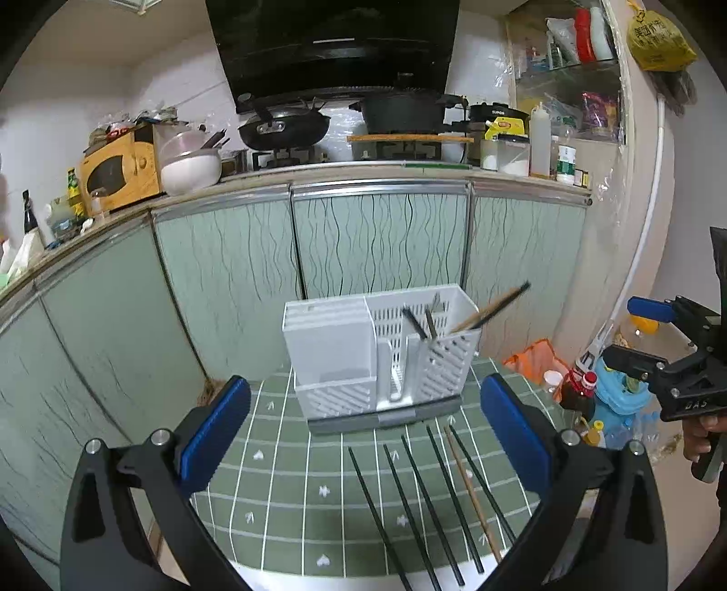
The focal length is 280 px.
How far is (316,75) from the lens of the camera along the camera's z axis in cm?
82.5

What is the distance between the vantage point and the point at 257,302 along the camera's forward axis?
30.83 inches

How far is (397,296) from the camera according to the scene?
0.38 m

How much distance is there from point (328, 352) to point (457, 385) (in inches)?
7.69

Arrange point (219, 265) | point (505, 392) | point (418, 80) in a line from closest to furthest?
1. point (505, 392)
2. point (219, 265)
3. point (418, 80)

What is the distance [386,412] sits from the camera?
0.37 m

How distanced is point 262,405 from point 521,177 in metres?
0.81

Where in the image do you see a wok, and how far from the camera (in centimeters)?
(284, 130), 70.3 centimeters

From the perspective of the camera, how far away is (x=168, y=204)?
2.017ft

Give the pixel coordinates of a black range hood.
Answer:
(336,46)

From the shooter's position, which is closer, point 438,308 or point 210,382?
point 438,308

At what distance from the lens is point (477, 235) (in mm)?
682

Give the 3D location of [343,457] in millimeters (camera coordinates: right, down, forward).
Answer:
(-27, 217, 348)

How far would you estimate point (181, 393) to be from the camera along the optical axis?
30.17 inches

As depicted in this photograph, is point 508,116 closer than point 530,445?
No

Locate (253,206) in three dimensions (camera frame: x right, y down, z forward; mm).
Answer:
(-278, -244, 641)

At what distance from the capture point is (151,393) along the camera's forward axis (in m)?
0.61

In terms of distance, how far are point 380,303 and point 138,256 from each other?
2.298 ft

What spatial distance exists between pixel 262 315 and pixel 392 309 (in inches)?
21.36
